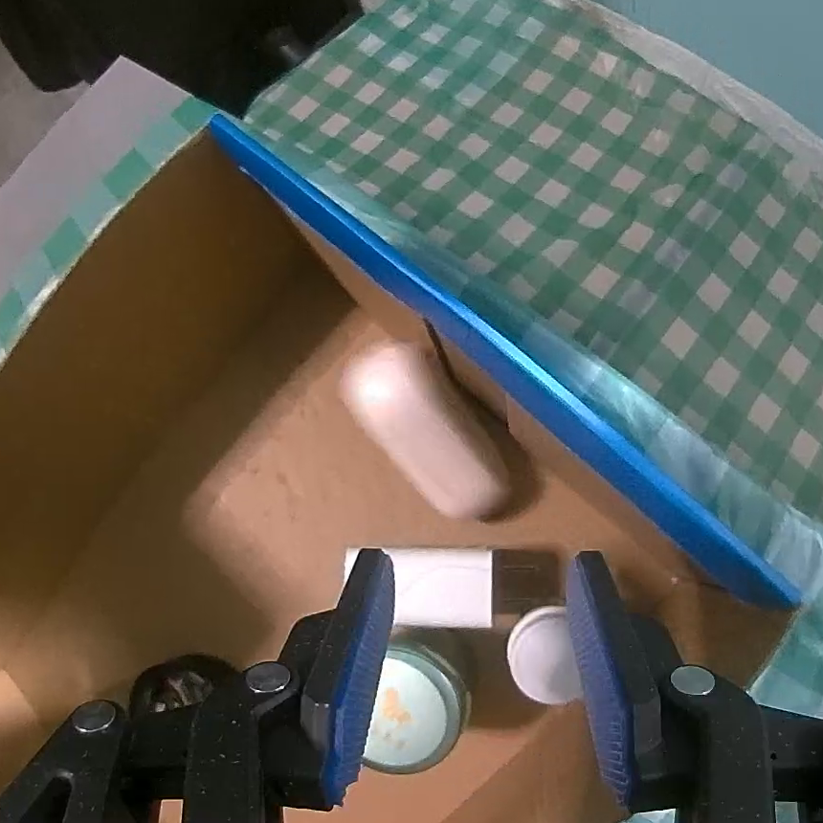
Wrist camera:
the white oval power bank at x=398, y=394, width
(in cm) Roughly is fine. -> Around 3 cm across.
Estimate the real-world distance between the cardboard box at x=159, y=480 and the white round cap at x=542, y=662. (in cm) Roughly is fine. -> Looks like 20 cm.
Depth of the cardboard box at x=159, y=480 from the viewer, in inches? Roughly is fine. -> The camera is 10 in from the cardboard box at x=159, y=480.
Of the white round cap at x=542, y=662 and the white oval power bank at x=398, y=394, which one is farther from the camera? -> The white oval power bank is more distant.
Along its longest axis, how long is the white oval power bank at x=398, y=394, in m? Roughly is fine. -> My estimate is 0.08 m.
